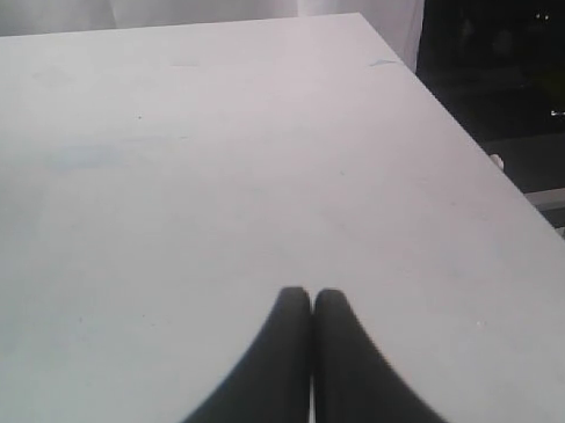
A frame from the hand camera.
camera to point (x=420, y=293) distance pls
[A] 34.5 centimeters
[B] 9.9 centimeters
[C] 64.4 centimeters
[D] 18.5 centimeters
[A] 34.5 centimeters
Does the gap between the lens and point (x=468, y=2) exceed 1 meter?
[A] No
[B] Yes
[B] Yes
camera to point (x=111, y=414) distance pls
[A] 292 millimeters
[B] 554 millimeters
[A] 292 millimeters
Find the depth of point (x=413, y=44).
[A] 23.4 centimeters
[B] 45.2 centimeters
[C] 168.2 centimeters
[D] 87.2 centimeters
[D] 87.2 centimeters
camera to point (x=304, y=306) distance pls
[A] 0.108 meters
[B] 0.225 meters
[A] 0.108 meters
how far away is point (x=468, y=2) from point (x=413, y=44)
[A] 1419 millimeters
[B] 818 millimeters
[A] 1419 millimeters
